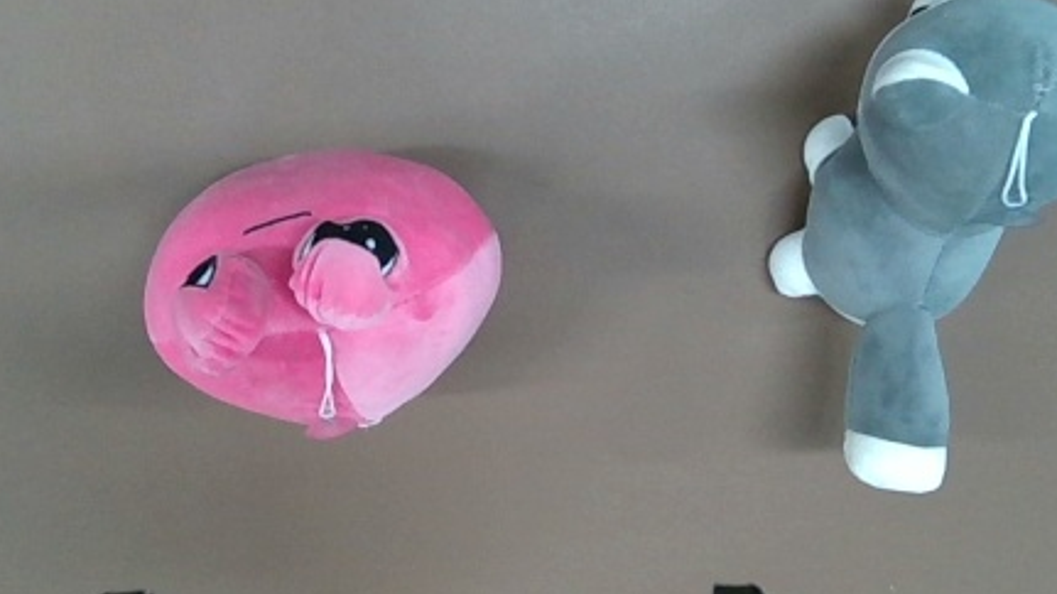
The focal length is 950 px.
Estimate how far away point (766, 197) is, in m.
0.58
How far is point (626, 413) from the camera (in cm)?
61.4
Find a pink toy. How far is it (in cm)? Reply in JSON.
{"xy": [320, 285], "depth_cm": 39.9}
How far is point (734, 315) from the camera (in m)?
0.60
